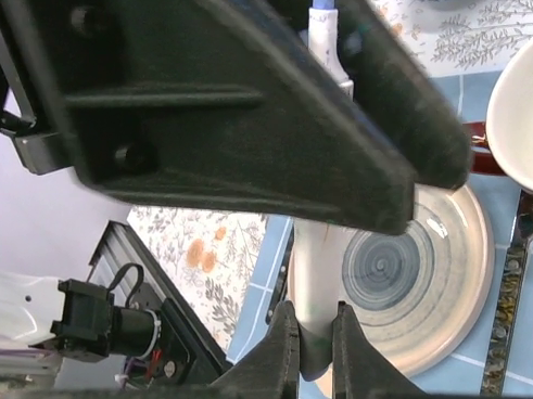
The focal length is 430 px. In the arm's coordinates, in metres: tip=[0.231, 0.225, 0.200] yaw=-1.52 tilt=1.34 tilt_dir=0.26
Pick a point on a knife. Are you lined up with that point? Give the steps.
Knife: at (532, 207)
Spot straight below the gripper: (499, 367)
Error right in the image ≈ 0.038 m
Error up in the image ≈ 0.103 m
Image right, in the arm's axes = (cos(yaw), sin(yaw)) = (cos(-1.52), sin(-1.52)) = (0.051, -0.999)
Image up, in the arm's axes = (-sin(yaw), cos(yaw)) = (0.999, 0.051)
Move = error right × image right + error up × image up = 0.038 × (0.051, -0.999) + 0.103 × (0.999, 0.051) = (0.105, -0.033) m
New position = tip + move = (0.231, 0.225) + (0.105, -0.033) = (0.336, 0.192) m
Length of the move = √(0.105² + (-0.033)²) = 0.110 m
Lined up (within 0.02 m)? 0.110 ≥ 0.02, so no
